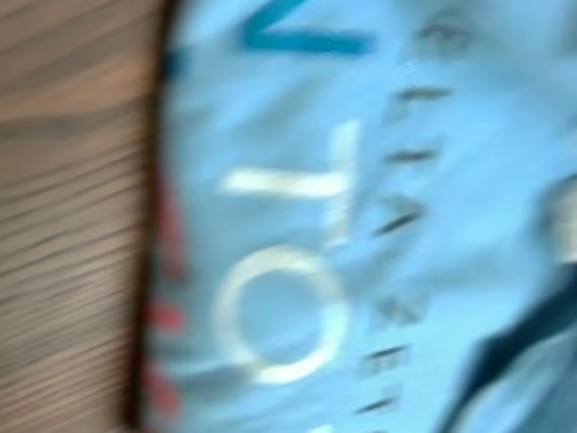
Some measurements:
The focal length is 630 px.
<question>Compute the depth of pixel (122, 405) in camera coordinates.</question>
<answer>8 inches</answer>
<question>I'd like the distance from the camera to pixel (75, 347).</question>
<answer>7 inches</answer>
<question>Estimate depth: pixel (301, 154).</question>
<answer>6 inches</answer>
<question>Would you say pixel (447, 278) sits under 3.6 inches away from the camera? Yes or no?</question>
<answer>no</answer>
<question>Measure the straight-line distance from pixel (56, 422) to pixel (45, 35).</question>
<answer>5 inches</answer>
